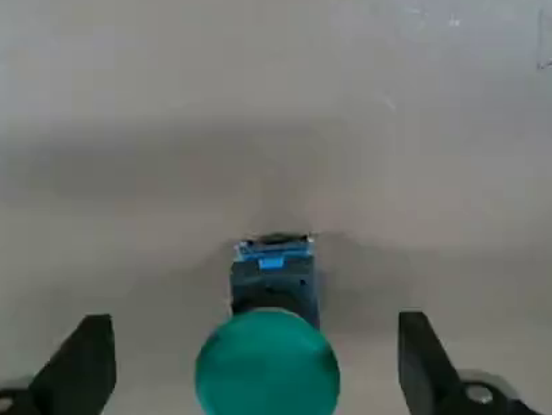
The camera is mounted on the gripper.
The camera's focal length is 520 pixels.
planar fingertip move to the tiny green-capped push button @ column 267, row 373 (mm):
right 3, down 3
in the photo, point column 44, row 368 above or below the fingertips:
below
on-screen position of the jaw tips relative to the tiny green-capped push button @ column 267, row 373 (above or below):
above
